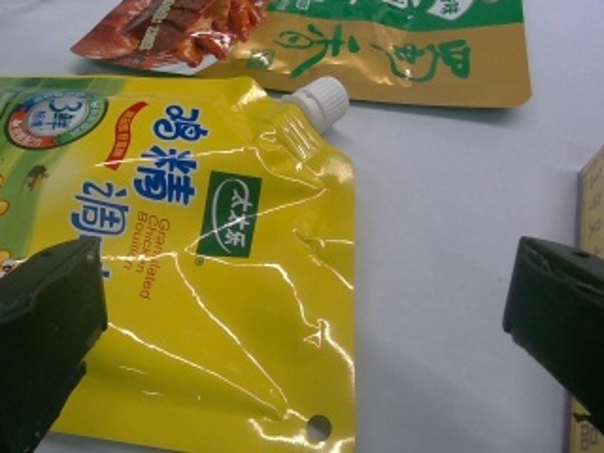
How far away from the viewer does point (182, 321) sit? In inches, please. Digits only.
5.0
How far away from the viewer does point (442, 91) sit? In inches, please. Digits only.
7.8
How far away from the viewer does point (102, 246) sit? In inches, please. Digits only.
5.4
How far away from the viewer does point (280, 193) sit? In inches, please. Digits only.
6.0
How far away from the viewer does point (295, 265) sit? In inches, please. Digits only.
5.5
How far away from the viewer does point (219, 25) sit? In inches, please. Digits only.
8.7
